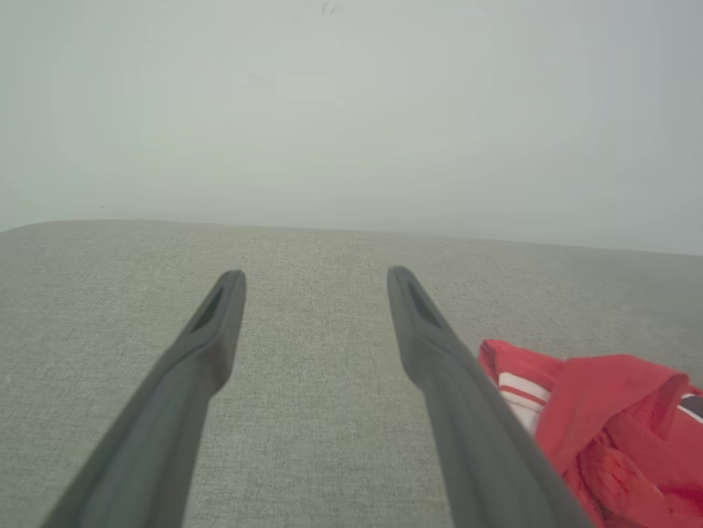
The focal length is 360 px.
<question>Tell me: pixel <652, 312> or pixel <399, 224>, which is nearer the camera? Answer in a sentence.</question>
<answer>Of pixel <652, 312> and pixel <399, 224>, nearest the camera position is pixel <652, 312>.</answer>
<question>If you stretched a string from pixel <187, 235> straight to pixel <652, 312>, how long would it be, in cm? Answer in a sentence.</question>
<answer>The direct distance between pixel <187, 235> and pixel <652, 312> works out to 49.5 cm.</answer>
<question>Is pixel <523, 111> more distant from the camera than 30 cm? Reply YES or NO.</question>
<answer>YES</answer>
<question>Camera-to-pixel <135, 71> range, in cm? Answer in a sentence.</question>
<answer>From the viewpoint of this photo, pixel <135, 71> is 49.2 cm away.</answer>
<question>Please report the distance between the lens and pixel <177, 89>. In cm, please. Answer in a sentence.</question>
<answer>The distance from the camera to pixel <177, 89> is 50.9 cm.</answer>
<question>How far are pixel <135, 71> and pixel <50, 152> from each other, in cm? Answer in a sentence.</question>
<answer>In the real scene, pixel <135, 71> and pixel <50, 152> are separated by 20.9 cm, point to point.</answer>
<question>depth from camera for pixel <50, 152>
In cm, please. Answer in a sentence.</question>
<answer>From the lens, pixel <50, 152> is about 54.3 cm away.</answer>
